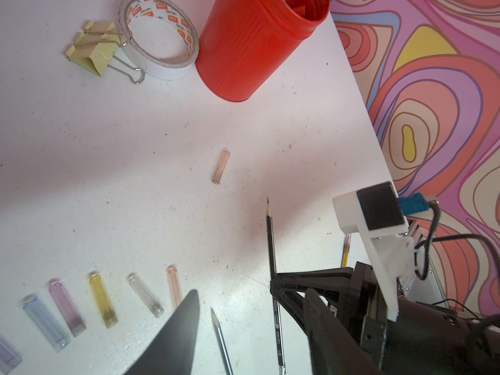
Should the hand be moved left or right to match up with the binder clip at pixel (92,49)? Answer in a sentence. To grasp the binder clip at pixel (92,49), the jaws have to slide left.
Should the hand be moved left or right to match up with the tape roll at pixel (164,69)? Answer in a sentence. To grasp the tape roll at pixel (164,69), the jaws have to slide left.
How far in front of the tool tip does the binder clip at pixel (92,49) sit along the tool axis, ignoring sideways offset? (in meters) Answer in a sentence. The axial distance from the jaws to the binder clip at pixel (92,49) is 0.186 m.
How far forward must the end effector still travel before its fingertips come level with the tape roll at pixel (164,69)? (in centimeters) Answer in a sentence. Counting only the direction the gripper points, the tape roll at pixel (164,69) is ahead of the jaw tips by 22.4 cm.
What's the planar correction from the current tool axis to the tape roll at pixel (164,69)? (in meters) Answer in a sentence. Aligning the claw with the tape roll at pixel (164,69) in the gripper frame takes 0.106 m to the left and 0.090 m up.
